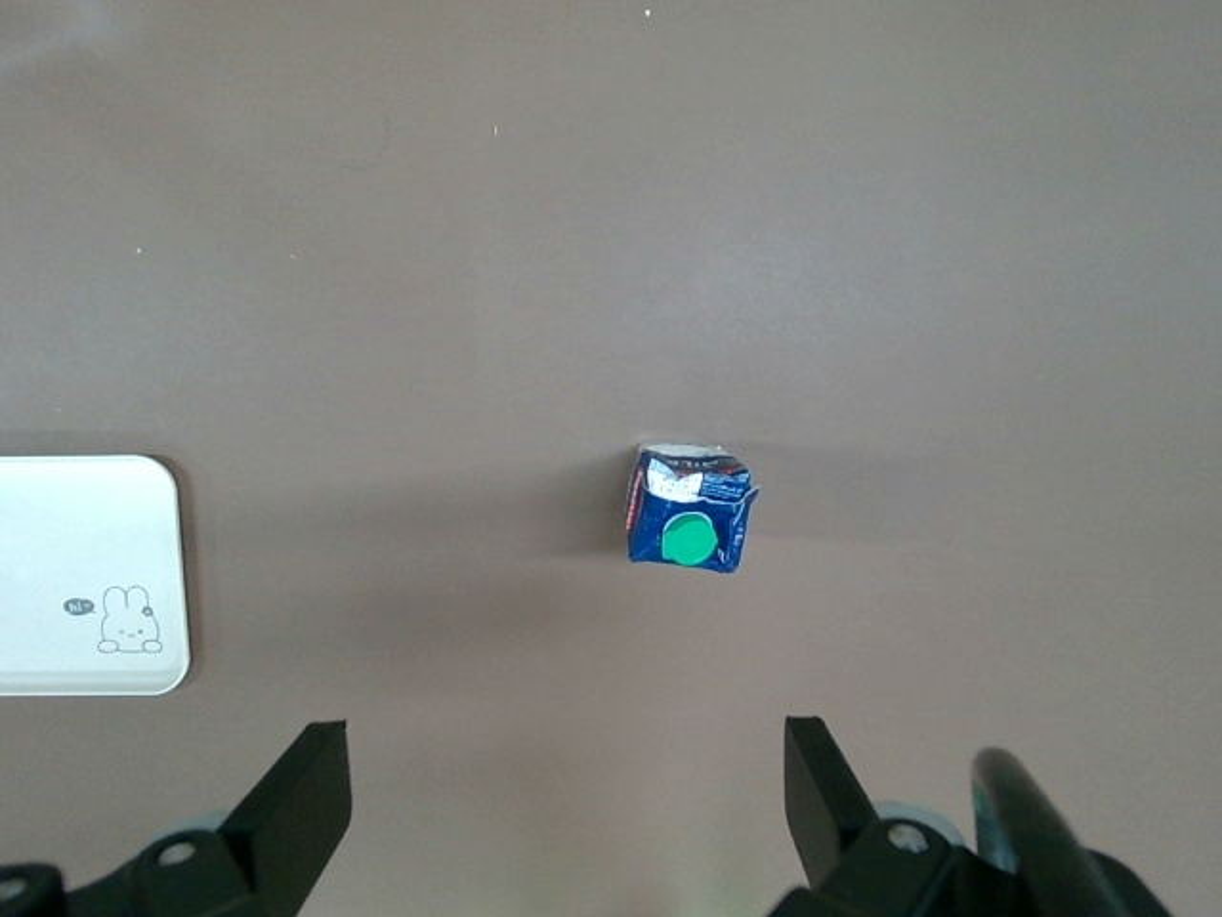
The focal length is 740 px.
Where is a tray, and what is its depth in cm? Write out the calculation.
Pixel: (86, 574)
Endpoints: (95, 455), (95, 694)
Size in pixels = 694 − 455 = 239 px
Physical size ≈ 22.2 cm
Depth = focal length × physical size ÷ size in pixels = 740 × 22.2 ÷ 239 = 68.7 cm
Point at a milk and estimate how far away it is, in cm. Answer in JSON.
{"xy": [688, 512], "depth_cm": 44.6}
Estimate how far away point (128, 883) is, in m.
0.10
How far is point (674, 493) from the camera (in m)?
0.45
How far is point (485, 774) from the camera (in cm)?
68.4
